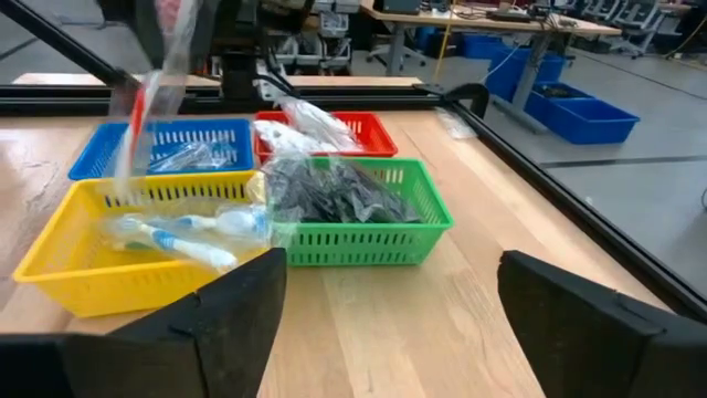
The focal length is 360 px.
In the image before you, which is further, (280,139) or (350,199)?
(280,139)

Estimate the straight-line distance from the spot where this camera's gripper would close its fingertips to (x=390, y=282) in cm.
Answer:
20.8

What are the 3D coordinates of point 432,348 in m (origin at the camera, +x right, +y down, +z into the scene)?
(0.057, 0.109, 0.263)

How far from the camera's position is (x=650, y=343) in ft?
0.184

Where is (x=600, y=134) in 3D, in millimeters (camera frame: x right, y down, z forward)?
(1836, -502, 2634)

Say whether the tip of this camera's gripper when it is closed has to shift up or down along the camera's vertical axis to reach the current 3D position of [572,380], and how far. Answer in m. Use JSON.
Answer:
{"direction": "down", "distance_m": 0.019}

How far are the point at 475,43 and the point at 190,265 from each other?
409.4 cm

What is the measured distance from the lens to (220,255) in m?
0.238

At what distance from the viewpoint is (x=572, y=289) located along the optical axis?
75 millimetres

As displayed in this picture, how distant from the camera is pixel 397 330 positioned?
0.896 feet

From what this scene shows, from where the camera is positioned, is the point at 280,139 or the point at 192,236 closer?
the point at 192,236

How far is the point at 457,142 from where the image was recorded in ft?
1.798

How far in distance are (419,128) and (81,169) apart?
0.445m

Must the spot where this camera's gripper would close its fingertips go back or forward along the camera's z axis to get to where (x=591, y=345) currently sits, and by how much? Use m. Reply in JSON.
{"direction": "back", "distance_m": 0.041}

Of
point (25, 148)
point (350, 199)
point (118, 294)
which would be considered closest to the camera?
point (118, 294)

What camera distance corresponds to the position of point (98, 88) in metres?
0.530

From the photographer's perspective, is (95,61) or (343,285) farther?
(95,61)

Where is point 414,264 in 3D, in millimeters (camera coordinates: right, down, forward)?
(55, 59, 329)

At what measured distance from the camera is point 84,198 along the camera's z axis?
0.292 metres

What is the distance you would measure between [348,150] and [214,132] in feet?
0.525

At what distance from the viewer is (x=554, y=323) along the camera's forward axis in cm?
7.9

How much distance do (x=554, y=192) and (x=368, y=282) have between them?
279 millimetres

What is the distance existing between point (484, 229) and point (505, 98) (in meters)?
3.134

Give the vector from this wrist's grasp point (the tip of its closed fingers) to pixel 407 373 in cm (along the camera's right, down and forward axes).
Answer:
(2.5, 10.1, 13.7)

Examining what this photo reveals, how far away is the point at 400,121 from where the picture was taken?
1.947ft

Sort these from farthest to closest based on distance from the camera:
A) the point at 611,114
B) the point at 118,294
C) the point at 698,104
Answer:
the point at 698,104
the point at 611,114
the point at 118,294

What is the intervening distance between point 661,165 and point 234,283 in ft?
10.625
